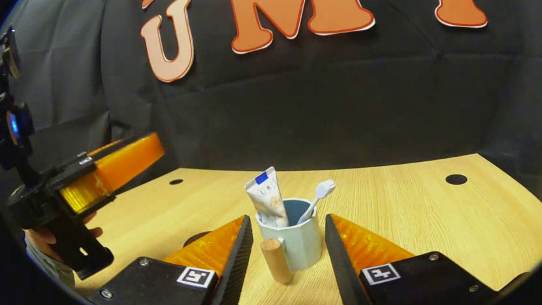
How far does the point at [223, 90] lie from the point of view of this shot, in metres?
0.612 m.
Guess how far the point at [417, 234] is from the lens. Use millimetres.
235 mm.
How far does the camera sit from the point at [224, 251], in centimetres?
10.6 cm.
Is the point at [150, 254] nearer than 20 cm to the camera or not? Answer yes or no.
No.
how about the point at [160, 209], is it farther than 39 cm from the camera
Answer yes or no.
Yes.
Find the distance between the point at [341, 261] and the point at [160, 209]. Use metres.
0.551 m.
